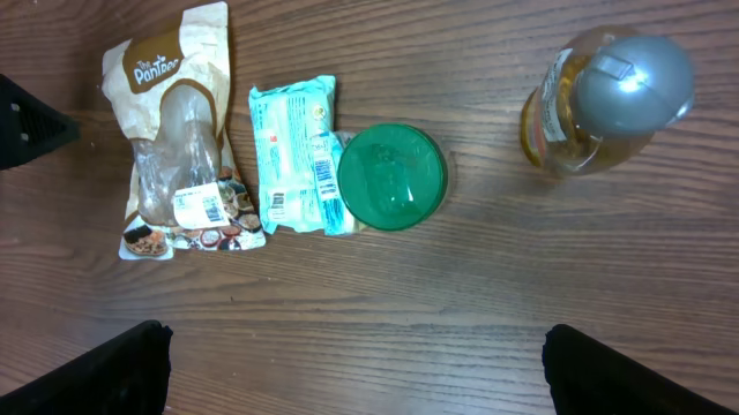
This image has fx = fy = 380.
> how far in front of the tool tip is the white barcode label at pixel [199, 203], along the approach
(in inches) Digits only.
8.9
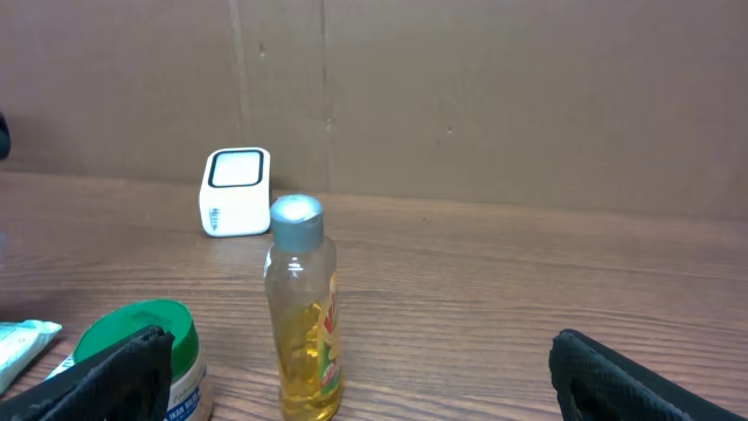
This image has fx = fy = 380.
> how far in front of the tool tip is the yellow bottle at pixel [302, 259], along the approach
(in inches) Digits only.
4.7
